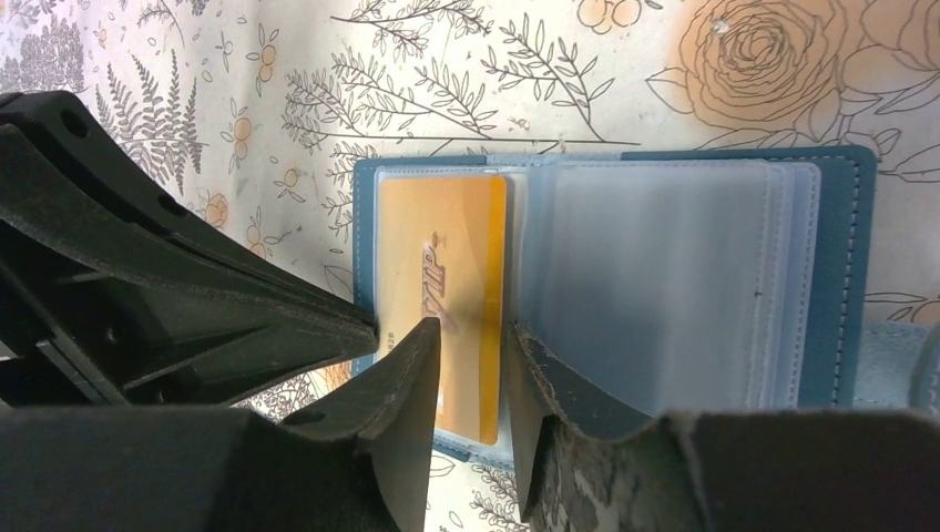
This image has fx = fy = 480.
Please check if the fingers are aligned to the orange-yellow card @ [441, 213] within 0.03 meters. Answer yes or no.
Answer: Yes
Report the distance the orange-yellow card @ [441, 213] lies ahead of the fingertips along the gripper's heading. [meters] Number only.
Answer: 0.036
